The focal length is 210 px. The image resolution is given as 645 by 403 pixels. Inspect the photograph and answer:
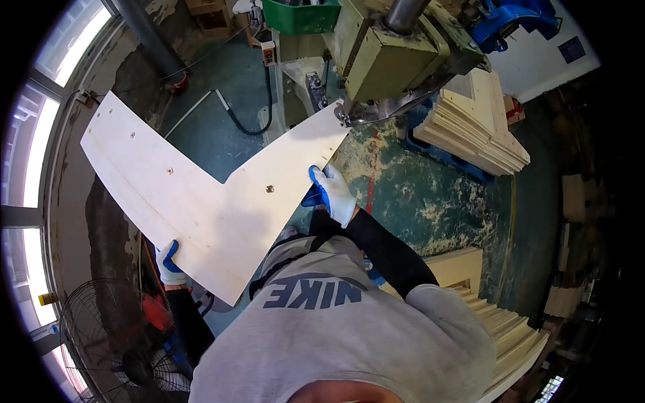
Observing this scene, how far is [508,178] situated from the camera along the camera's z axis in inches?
67.94

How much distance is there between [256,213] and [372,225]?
0.235 metres

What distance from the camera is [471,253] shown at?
1249 millimetres

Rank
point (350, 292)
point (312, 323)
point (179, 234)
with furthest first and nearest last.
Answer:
point (179, 234)
point (350, 292)
point (312, 323)

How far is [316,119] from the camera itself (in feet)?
1.447

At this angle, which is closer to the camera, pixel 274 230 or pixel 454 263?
pixel 274 230

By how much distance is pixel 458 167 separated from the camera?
1598mm

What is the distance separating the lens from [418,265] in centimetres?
37.5

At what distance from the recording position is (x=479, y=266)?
1239 millimetres

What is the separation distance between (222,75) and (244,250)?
1704 mm

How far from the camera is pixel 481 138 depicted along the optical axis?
1.098 m

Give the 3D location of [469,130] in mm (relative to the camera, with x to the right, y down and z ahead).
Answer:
(1039, -512, 1070)

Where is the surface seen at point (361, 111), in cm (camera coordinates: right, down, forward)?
(9.3, -20.5, 41.4)

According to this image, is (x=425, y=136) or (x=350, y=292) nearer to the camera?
(x=350, y=292)

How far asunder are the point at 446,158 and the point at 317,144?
157.6 cm

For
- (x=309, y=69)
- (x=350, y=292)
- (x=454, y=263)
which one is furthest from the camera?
(x=454, y=263)

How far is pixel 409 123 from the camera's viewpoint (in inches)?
58.75

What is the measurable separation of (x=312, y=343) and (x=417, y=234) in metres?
1.564

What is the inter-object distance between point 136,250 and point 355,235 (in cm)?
186.6

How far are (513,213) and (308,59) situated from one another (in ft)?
9.045

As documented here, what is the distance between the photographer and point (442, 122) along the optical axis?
1095 mm

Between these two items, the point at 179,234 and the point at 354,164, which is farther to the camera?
the point at 354,164

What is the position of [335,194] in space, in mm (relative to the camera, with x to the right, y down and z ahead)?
(32, -20, 401)
